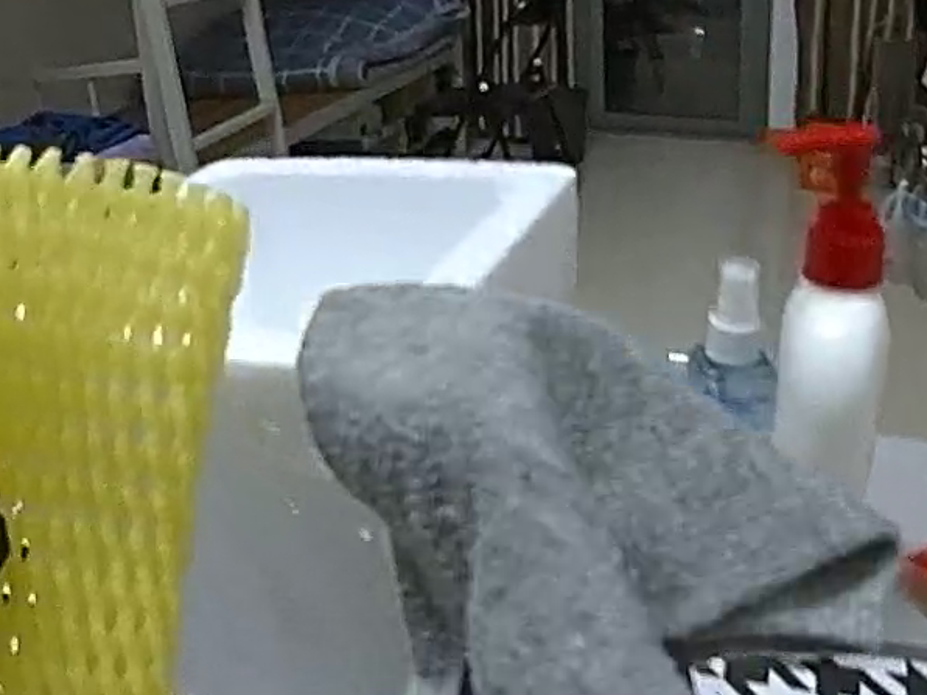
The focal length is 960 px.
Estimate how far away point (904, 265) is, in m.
2.469
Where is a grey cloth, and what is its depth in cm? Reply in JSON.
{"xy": [576, 516], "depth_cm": 9.5}
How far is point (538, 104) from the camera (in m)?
3.194
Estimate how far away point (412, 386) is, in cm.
10.9
